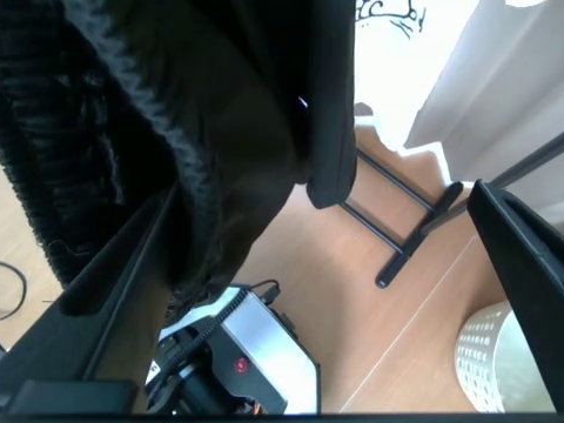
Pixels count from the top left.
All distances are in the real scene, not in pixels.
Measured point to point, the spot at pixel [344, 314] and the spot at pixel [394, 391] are 245 mm apart.
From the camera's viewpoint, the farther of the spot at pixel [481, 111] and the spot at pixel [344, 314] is the spot at pixel [344, 314].
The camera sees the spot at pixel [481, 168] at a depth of 992 mm.
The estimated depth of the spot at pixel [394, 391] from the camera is 1038 mm.
